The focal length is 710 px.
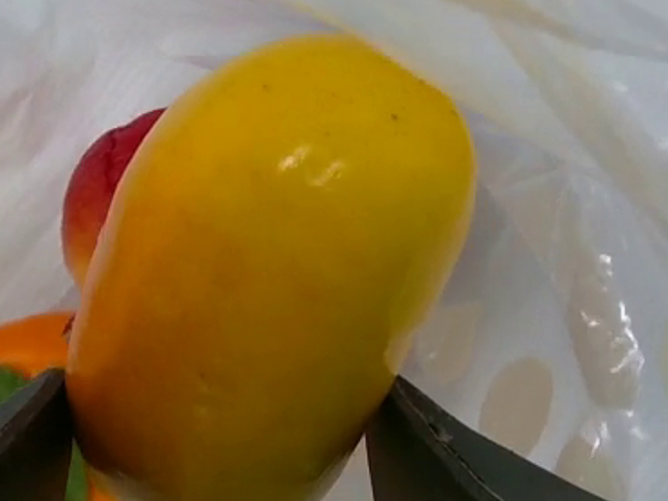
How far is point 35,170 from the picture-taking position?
24.9 cm

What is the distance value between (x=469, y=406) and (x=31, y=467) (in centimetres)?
15.2

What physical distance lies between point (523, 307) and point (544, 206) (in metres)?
0.032

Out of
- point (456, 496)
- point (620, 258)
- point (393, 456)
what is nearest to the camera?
point (456, 496)

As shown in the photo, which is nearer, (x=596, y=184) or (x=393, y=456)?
(x=393, y=456)

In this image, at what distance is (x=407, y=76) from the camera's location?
0.343 ft

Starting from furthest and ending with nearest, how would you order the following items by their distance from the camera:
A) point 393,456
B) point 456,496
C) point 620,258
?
point 620,258
point 393,456
point 456,496

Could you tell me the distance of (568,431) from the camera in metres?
0.222

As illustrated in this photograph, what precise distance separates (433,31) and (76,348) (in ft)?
0.540

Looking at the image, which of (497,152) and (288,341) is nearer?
(288,341)

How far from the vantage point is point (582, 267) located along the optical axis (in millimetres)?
226

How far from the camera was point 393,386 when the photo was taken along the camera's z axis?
0.432 feet

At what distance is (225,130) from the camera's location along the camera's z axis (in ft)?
0.311

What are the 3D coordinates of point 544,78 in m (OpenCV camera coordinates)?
(0.064, -0.053, 0.231)

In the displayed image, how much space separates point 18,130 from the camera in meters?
0.251

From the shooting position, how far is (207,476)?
111 millimetres

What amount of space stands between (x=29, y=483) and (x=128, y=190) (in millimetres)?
49

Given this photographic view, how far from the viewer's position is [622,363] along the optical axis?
22.2 centimetres

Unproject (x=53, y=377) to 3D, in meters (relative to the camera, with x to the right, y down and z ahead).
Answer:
(-0.054, 0.024, 0.128)

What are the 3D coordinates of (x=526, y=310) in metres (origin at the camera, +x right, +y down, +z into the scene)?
(0.059, 0.019, 0.226)

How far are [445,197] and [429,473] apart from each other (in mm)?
40

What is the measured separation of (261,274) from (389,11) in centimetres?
16.6

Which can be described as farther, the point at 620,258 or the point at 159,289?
the point at 620,258
